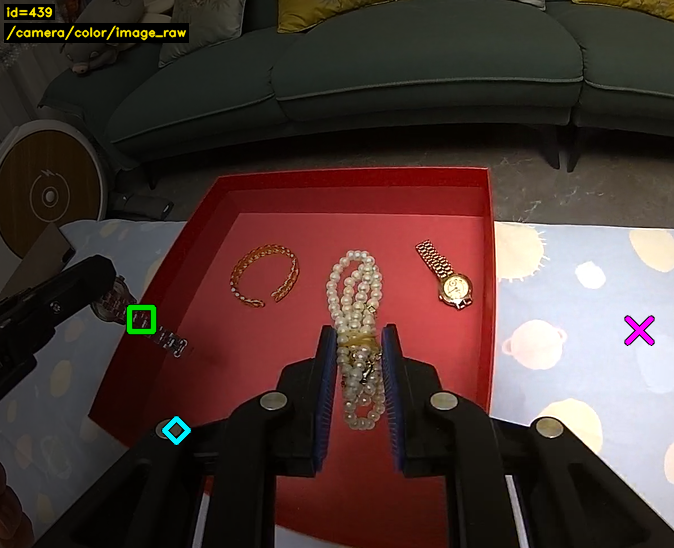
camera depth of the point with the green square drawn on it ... 16.2 centimetres
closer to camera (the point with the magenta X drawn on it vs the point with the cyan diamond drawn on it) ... the point with the cyan diamond drawn on it
